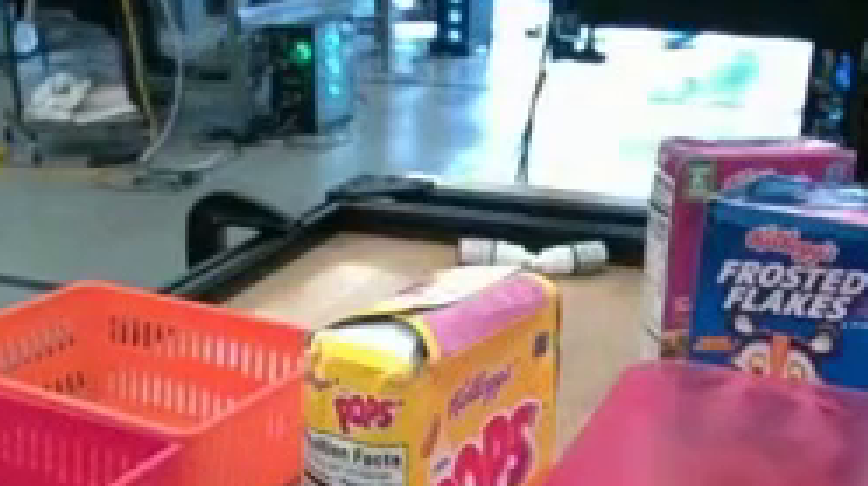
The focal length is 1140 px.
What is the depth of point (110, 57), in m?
4.362
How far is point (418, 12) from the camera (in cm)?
482.1
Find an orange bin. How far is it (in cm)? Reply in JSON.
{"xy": [159, 361], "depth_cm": 51.2}
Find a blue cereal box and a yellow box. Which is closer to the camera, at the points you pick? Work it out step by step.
Blue cereal box: at (813, 288), depth ≈ 39.5 cm
Yellow box: at (432, 379), depth ≈ 27.6 cm
Depths: 27.6 < 39.5
Closer to the camera: yellow box
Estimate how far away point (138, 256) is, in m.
3.296
